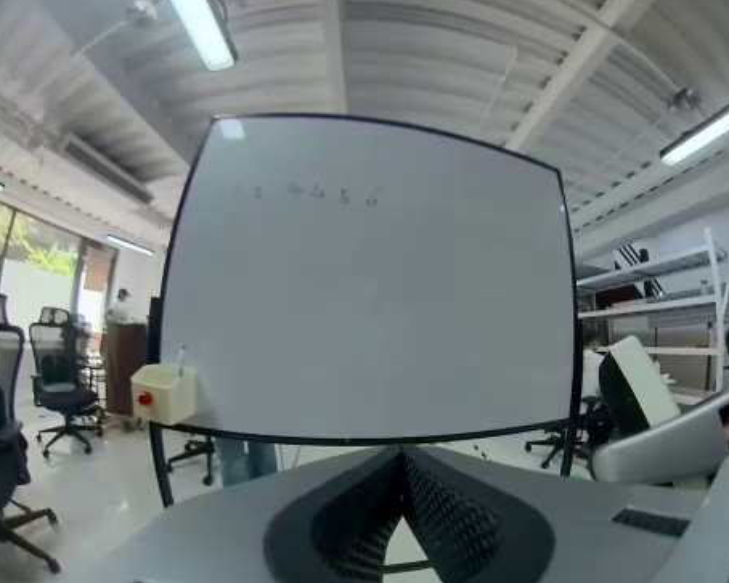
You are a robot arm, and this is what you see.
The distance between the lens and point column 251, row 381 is 52 cm.
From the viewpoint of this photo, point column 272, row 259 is 57 cm away.
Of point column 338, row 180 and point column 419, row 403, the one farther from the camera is point column 338, row 180.
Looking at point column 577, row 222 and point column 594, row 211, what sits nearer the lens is point column 594, row 211.
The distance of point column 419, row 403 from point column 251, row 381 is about 40 cm.
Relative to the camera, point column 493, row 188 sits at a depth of 65 cm.
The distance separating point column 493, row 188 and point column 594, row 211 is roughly 362 cm.
